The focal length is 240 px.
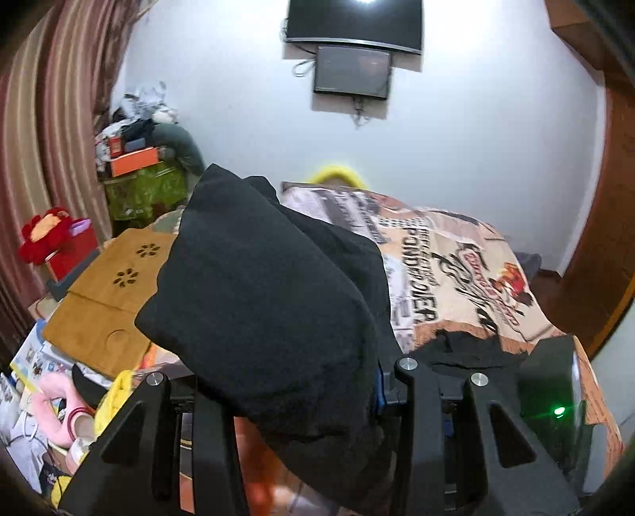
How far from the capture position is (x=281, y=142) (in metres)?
1.304

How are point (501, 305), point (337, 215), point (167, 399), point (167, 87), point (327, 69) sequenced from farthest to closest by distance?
point (167, 87) → point (327, 69) → point (337, 215) → point (501, 305) → point (167, 399)

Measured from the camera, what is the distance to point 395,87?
104.8 cm

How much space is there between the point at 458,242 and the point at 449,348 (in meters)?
0.391

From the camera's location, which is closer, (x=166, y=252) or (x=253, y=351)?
(x=253, y=351)

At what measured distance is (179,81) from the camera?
1.110 m

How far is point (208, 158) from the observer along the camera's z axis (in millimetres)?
1389

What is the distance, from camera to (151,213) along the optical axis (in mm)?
1116

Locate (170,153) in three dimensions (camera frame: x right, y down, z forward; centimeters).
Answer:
(-86.9, -59.9, 114.9)

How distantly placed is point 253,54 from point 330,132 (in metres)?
0.696

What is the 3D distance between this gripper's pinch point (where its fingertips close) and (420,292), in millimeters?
356

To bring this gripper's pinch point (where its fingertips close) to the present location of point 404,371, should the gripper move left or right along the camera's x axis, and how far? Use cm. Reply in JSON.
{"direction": "right", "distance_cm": 3.0}

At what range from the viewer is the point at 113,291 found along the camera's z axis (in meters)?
0.432

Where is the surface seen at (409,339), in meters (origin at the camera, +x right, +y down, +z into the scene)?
(0.138, 0.127, 0.337)

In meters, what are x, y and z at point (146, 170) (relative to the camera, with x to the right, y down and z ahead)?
(-0.936, -0.466, 1.023)

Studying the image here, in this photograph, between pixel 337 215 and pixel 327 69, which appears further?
pixel 327 69

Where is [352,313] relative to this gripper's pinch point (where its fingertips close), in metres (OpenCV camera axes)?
(0.012, -0.015, -0.050)

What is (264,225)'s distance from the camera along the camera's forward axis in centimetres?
9.1

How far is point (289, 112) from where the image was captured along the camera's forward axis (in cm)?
120.5

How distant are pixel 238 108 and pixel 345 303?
59.87 inches

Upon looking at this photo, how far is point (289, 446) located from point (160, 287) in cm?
7.6

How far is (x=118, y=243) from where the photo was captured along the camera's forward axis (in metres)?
0.587

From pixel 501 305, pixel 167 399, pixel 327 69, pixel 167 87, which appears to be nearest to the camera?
pixel 167 399

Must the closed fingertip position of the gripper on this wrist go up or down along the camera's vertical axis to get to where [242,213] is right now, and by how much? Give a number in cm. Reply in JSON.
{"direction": "up", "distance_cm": 5.1}

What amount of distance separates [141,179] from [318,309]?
1.400m

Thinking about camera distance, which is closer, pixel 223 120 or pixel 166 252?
pixel 166 252

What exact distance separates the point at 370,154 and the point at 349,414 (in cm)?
139.6
